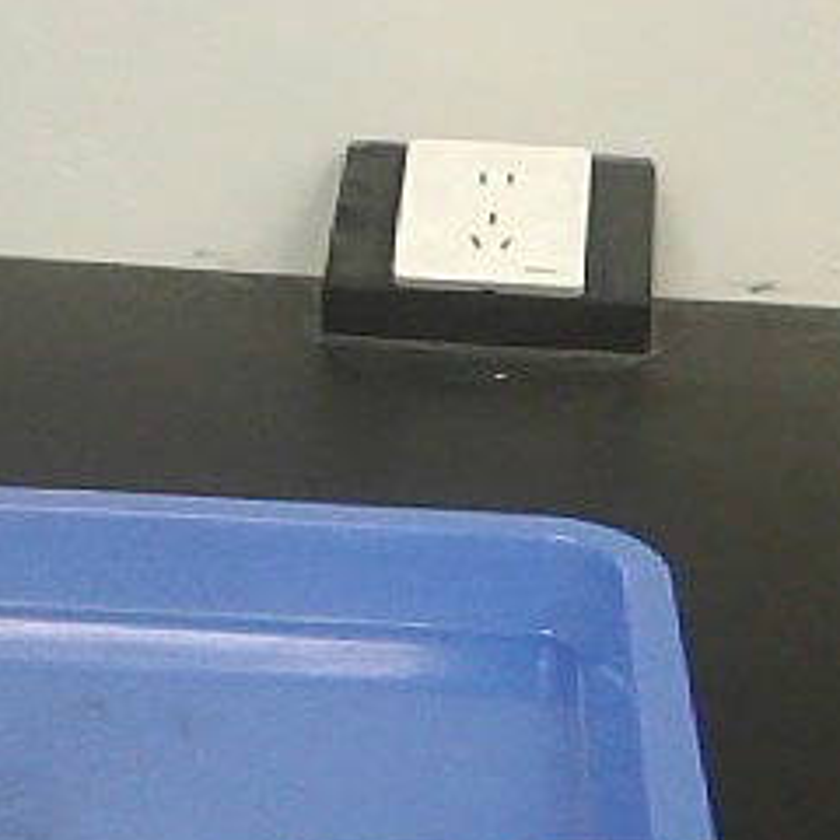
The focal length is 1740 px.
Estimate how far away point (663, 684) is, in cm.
45.1
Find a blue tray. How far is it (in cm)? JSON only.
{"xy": [155, 694], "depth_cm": 48.6}
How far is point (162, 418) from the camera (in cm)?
67.2
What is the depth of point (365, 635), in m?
0.52
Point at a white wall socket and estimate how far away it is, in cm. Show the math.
Position in the image: (495, 215)
Edge pixels: (399, 210), (584, 223)
Apparent size = √((584 − 399)² + (223 − 210)²) = 185 px
True size ≈ 8.5 cm
Distance = focal length × true size ÷ apparent size = 1740 × 8.5 ÷ 185 = 79.9 cm
